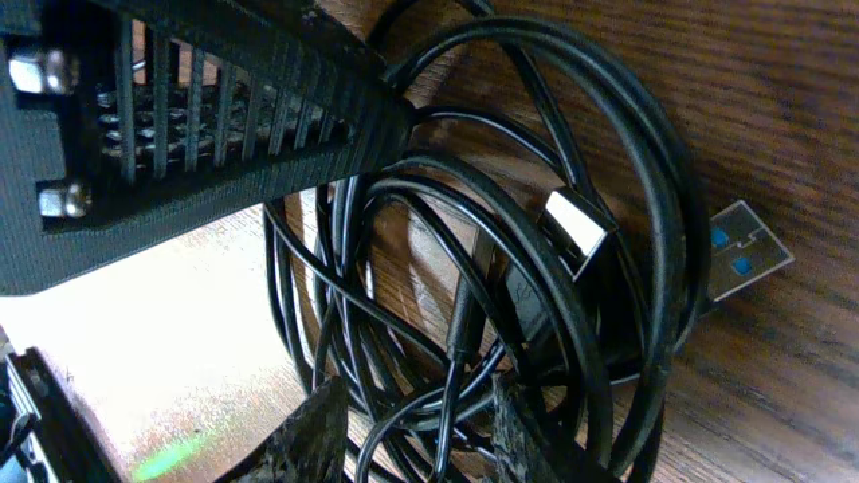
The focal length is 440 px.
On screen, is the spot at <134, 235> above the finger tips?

Yes.

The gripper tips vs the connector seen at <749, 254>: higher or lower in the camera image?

In the camera image, the gripper tips appear lower than the connector seen at <749, 254>.

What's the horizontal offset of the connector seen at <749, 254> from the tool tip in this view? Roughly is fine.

Approximately 6 centimetres right.

